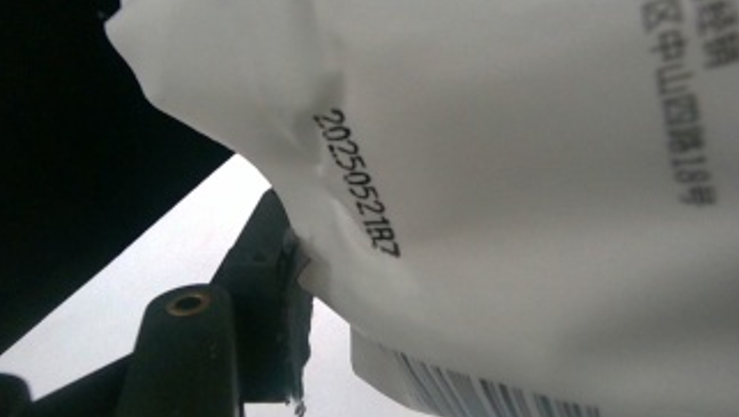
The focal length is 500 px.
Between the packet @ <532, 141> and the spot at pixel <100, 284>, the distance is 0.41 m.
The estimated depth of the packet @ <532, 141> from the camera is 0.05 m.
The straight-line distance between the spot at pixel <503, 40> and the spot at pixel <79, 296> is 0.42 m.
The spot at pixel <100, 284> lies at roughly 0.39 m from the camera.
The real-world distance between the spot at pixel <530, 266> and the spot at pixel <682, 372> is approximately 0.02 m.
Depth comparison of the spot at pixel <461, 289> and the spot at pixel <79, 296>: the farther is the spot at pixel <79, 296>.
